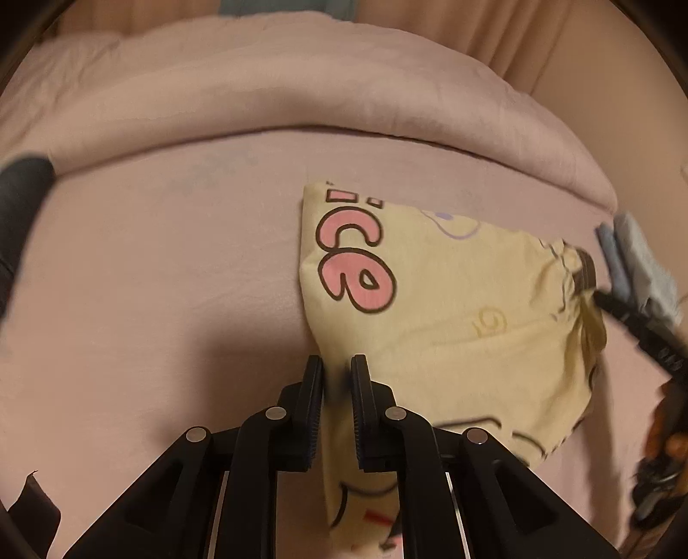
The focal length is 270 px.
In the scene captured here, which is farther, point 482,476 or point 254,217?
point 254,217

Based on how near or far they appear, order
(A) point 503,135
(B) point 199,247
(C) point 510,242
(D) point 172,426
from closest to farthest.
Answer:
1. (D) point 172,426
2. (B) point 199,247
3. (C) point 510,242
4. (A) point 503,135

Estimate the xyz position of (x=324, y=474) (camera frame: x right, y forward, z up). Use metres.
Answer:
(-0.009, 0.104, -0.085)

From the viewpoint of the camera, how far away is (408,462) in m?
0.056

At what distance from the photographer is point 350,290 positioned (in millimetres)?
146

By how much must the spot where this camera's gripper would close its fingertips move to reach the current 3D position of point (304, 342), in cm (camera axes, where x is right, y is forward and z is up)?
(-2.0, 0.3, 1.0)

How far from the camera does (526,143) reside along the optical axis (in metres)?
0.280

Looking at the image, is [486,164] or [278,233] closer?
[278,233]

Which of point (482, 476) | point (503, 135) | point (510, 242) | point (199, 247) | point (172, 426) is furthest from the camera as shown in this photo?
point (503, 135)

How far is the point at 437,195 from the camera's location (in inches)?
8.38

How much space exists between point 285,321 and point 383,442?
0.275 feet

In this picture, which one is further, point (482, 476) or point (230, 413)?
point (230, 413)

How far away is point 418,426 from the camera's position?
0.229ft

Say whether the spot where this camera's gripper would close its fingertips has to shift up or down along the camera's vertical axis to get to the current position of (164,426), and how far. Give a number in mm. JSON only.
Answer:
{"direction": "down", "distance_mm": 30}

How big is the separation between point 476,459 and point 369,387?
0.048 meters

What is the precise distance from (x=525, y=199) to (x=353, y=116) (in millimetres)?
225

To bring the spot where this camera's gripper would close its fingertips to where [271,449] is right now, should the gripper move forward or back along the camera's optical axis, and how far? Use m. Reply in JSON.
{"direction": "back", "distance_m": 0.067}

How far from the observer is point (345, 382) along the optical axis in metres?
0.120

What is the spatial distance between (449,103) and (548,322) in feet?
0.850

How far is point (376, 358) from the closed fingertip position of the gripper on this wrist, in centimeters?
1.7

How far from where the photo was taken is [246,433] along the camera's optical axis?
6.6 cm

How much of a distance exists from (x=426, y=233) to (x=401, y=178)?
6.9 cm

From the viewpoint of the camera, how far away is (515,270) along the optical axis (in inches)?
7.18

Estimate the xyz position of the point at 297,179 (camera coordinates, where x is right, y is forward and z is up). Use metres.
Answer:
(-0.035, 0.191, 0.087)

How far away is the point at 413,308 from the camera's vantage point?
0.149 meters

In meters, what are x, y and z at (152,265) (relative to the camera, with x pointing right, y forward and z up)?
(-0.120, 0.136, 0.017)

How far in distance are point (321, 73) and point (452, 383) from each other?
28.6cm
